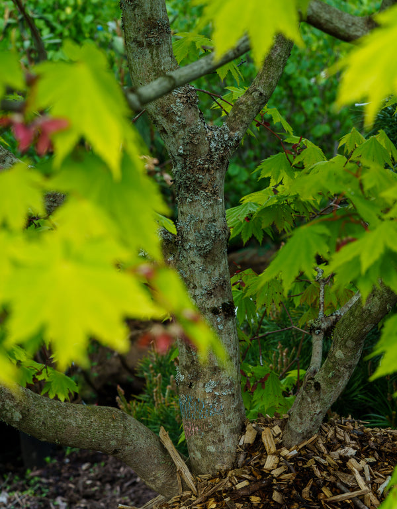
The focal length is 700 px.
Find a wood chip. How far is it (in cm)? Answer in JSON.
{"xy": [177, 460], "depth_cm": 96.5}
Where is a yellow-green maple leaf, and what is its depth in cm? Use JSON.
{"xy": [73, 298], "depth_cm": 44.2}
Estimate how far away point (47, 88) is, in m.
0.479
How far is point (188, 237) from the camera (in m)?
0.884
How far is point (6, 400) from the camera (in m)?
0.844
